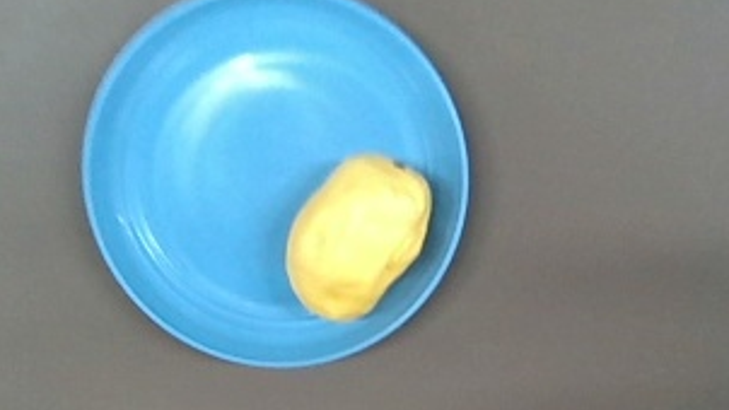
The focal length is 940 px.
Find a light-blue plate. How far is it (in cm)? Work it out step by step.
Position in the image: (257, 83)
Edge pixels: (83, 173), (467, 173)
Apparent size = 467 - 83 = 384 px
Actual size ≈ 19.9 cm
Distance = focal length · actual size / apparent size = 940 · 19.9 / 384 = 48.7 cm
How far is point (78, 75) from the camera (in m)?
0.488
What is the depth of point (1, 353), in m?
0.523
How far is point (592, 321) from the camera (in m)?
0.526
